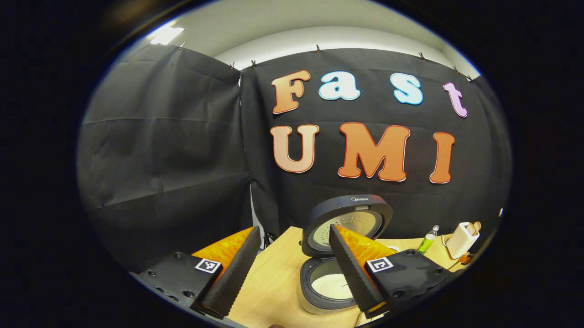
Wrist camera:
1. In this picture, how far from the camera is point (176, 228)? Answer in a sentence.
It's about 0.501 meters away.
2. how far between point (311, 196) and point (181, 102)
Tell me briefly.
Approximately 0.966 meters.
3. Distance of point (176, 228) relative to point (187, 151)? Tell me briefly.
Around 0.466 meters, point to point.
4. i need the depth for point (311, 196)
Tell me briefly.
0.833 meters.
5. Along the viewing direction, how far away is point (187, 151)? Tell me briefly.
About 0.611 meters.
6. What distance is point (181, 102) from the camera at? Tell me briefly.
Somewhere near 0.535 meters.
